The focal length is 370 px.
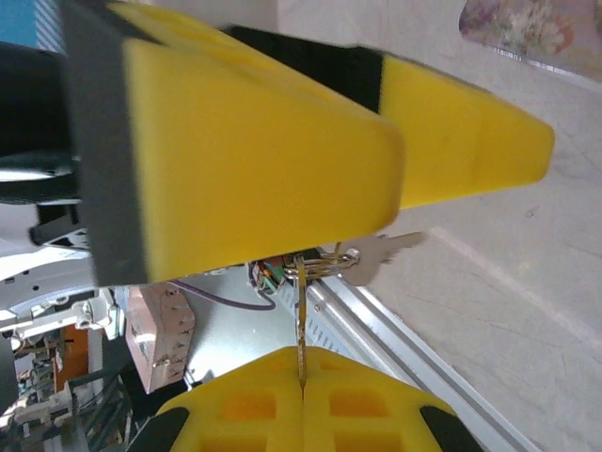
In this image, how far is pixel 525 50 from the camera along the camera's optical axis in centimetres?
20.3

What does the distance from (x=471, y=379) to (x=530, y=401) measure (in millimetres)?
48

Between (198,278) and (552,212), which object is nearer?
(552,212)

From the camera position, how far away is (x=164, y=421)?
6.1cm

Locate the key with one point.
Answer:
[381, 255]

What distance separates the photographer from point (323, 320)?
19.20 inches

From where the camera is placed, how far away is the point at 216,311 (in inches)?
28.62

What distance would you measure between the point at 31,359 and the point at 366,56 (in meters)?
3.917

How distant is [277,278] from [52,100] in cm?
43.7

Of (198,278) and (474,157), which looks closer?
(474,157)

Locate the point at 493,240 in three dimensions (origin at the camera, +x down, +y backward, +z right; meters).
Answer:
(0.011, -0.312, 0.167)

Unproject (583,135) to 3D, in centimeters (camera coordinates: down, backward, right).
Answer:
(-6.5, -25.7, 20.1)

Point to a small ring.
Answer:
[321, 266]

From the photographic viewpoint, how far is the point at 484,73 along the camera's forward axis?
302mm

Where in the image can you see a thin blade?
(301,333)

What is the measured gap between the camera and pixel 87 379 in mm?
3252

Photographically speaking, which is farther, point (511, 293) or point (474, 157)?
point (511, 293)

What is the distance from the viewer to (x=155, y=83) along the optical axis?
46 millimetres

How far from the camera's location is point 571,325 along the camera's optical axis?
274mm

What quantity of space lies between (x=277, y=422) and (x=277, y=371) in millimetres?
18
